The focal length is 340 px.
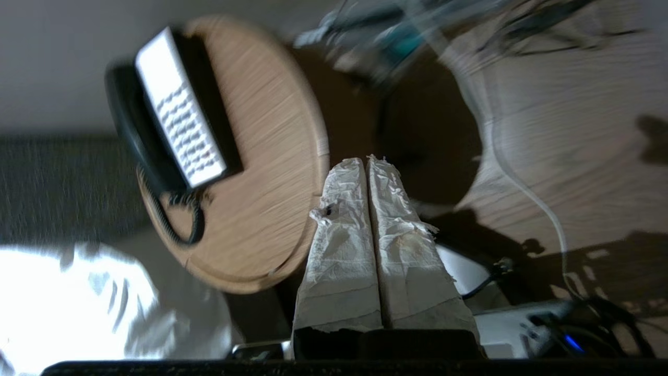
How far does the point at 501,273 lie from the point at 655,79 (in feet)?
1.650

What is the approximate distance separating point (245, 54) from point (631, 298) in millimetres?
985

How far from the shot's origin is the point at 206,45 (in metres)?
0.466

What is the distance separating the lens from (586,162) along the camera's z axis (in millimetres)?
763

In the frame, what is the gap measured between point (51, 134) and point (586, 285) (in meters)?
1.327

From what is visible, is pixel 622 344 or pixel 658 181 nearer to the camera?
pixel 622 344

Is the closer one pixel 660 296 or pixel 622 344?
pixel 622 344

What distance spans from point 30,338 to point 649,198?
4.445ft

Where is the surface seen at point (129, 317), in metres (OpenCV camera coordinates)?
(-0.475, 0.296, 0.775)

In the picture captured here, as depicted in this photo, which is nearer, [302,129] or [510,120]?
[302,129]

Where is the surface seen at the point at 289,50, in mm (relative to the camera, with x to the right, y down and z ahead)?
(-56, -176, 423)

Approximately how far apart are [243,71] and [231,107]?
54mm

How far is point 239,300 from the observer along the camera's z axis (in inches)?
40.93

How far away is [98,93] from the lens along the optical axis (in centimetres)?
69.6

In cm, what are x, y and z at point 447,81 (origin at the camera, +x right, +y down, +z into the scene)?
(29.5, -28.2, 86.7)

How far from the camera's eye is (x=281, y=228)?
46.5cm

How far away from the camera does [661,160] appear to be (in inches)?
27.41

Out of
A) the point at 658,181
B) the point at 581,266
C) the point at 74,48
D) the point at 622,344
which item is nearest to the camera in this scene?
the point at 622,344

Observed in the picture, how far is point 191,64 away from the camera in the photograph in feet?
1.478

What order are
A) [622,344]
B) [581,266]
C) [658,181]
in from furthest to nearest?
[581,266], [658,181], [622,344]

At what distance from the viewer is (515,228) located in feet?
2.869

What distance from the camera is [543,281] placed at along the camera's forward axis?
0.869m

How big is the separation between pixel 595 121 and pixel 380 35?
52.0 cm
